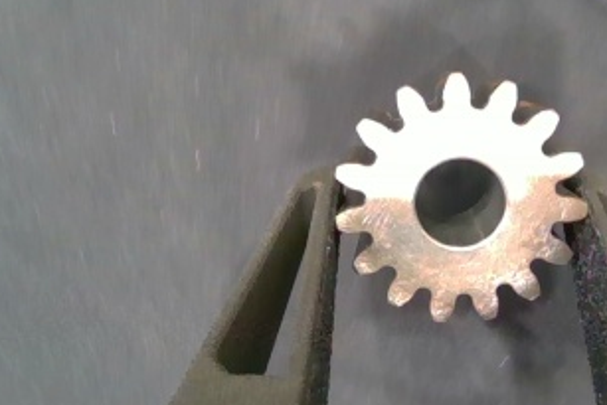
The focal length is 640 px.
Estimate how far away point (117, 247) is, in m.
0.153
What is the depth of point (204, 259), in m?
0.154
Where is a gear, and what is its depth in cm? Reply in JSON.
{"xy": [461, 242], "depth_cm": 12.2}
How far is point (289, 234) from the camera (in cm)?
10.0
